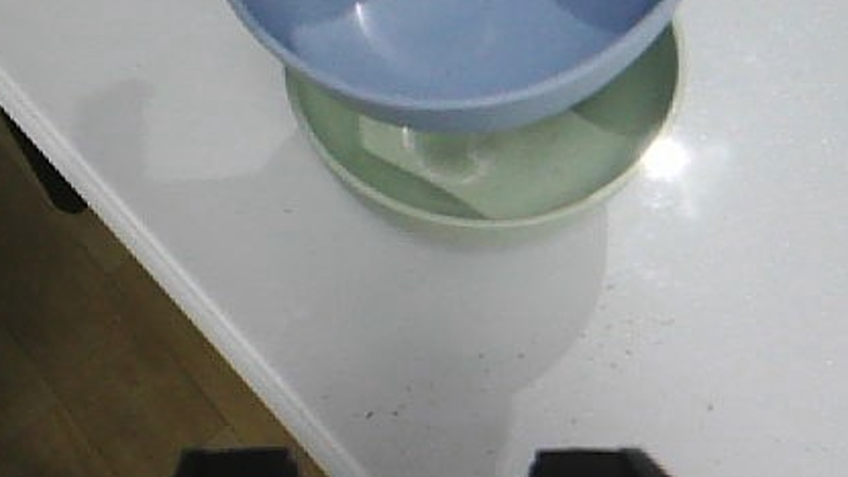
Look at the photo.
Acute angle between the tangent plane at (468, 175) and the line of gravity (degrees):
89
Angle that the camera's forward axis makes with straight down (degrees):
25
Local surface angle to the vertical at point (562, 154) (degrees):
57
